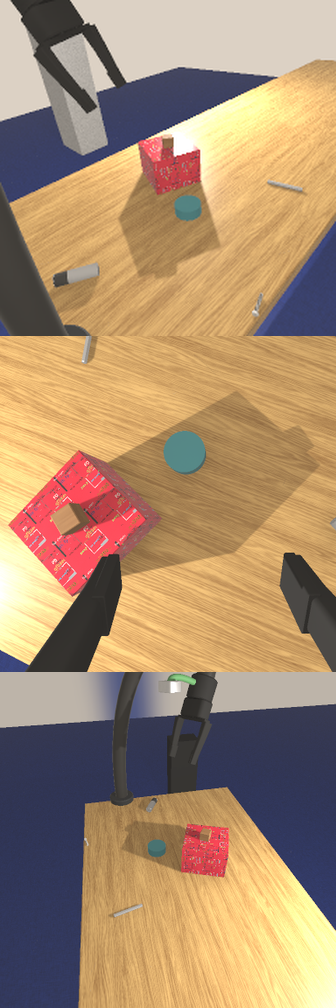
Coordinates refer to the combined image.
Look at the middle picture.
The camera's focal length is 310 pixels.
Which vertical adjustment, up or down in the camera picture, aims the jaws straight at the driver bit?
up
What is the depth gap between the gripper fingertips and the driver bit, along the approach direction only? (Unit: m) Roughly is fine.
~0.36 m
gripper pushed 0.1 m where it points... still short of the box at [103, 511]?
yes
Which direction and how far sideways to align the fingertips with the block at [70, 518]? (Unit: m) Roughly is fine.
left: 0.13 m
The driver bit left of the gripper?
yes
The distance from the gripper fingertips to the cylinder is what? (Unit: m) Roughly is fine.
~0.26 m
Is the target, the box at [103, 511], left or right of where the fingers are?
left
